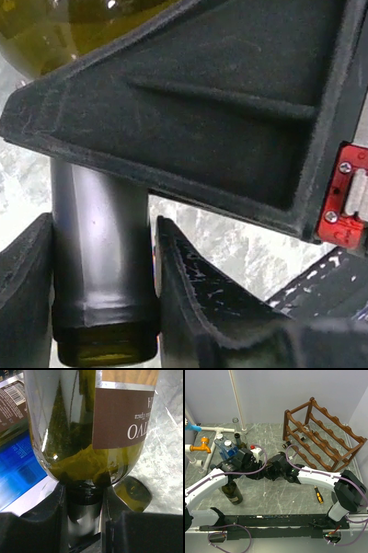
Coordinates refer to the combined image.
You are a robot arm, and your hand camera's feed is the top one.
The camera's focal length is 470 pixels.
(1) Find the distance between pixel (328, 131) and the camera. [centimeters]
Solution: 9.2
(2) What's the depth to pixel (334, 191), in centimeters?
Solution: 9.6
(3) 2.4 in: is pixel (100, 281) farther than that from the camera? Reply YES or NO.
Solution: YES.
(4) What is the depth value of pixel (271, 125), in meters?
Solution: 0.102
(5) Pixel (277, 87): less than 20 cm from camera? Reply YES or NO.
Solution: YES.
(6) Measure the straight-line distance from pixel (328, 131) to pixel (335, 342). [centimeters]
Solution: 6.4
